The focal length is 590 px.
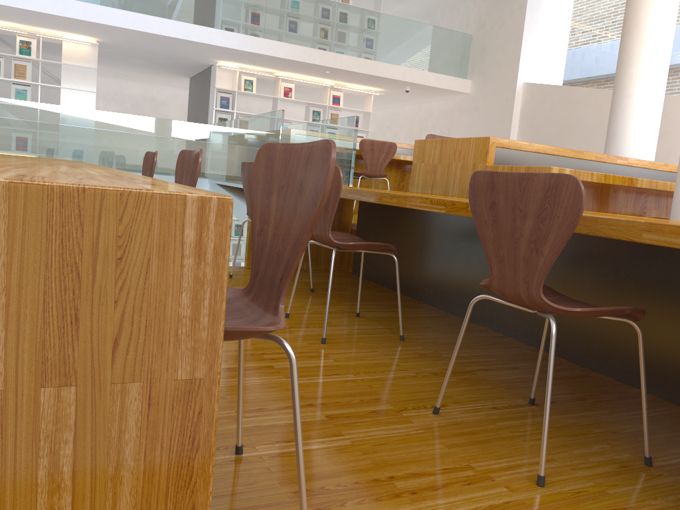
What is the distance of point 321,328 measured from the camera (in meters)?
2.53

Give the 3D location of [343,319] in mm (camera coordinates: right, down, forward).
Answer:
(17, 300, 2728)

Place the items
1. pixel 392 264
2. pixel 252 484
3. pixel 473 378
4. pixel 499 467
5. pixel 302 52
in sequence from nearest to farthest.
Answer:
pixel 252 484
pixel 499 467
pixel 473 378
pixel 392 264
pixel 302 52

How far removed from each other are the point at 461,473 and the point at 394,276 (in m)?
2.31

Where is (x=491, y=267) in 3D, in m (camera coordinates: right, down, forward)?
(0.39, 0.03, 1.53)

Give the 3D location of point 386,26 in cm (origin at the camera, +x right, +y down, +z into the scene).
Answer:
(73, -360, 929)

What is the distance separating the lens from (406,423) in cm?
159

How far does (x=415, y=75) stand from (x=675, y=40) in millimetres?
3743

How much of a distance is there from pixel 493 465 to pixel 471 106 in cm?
927

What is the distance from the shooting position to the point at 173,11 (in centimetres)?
792

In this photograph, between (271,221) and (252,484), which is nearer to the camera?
(271,221)

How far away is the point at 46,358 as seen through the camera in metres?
0.44

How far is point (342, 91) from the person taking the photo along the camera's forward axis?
10.4 m

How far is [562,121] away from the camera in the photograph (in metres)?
8.31

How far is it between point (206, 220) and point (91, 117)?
807cm

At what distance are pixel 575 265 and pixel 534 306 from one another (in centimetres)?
106

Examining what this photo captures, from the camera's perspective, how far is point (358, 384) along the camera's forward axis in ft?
6.10

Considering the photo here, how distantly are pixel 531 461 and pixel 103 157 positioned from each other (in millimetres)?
2937

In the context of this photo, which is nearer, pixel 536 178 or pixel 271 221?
pixel 271 221

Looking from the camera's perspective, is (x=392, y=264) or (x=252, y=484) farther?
(x=392, y=264)

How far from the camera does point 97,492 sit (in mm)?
467

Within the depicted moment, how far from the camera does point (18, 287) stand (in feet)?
1.38

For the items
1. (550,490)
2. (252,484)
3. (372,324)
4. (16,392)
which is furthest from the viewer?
(372,324)
